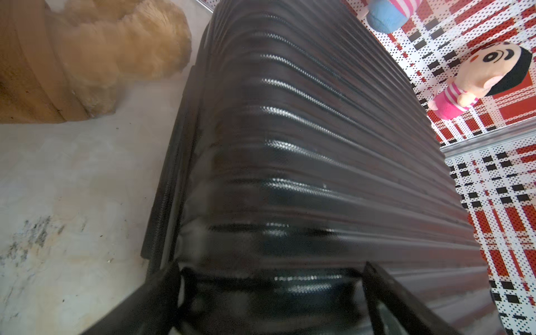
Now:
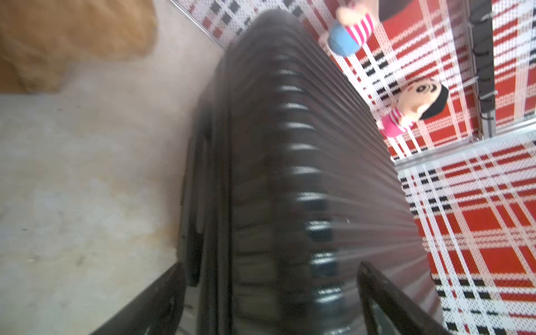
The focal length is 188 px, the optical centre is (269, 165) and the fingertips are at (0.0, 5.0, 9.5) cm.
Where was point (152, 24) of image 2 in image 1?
[186, 37]
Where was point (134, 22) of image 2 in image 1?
[168, 39]
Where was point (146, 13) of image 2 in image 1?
[179, 28]
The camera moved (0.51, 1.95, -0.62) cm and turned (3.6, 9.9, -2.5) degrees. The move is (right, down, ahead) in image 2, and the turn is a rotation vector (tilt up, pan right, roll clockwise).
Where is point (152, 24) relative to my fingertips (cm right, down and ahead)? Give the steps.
Same point in image 1: (186, 37)
Lens distortion: small
Without the rotation = (186, 37) rotated by (-3.6, -9.9, 2.5) degrees = (154, 38)
Parallax in y = 38 - 24 = 14 px
Pixels from centre = 38 - 165 = -127 px
Depth = (focal length * move down - pixels from centre * move ahead) / parallax = (188 * 1.95 - (-127) * (-0.62)) / 14 = (366.6 - 78.74) / 14 = 287.86 / 14 = 20.6 cm
Right of the camera: about -12.9 cm
Down from the camera: about -14.5 cm
From the fingertips = (right, down, depth) - fingertips = (-12.9, -14.5, 20.6) - (0.0, 5.0, 9.5) = (-12.9, -19.5, 11.1) cm
Would closing now pinch that exact spot? no
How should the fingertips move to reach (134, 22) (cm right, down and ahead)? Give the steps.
Same point in image 1: (168, 39)
Lens distortion: small
Without the rotation = (168, 39) rotated by (-3.6, -9.9, 2.5) degrees = (133, 37)
Parallax in y = 37 - 22 = 15 px
Pixels from centre = 37 - 165 = -128 px
Depth = (focal length * move down - pixels from centre * move ahead) / parallax = (188 * 1.95 - (-128) * (-0.62)) / 15 = (366.6 - 79.36) / 15 = 287.24 / 15 = 19.1 cm
Right of the camera: about -13.8 cm
Down from the camera: about -13.6 cm
From the fingertips = (right, down, depth) - fingertips = (-13.8, -13.6, 19.1) - (0.0, 5.0, 9.5) = (-13.8, -18.6, 9.6) cm
Would closing now pinch that exact spot? no
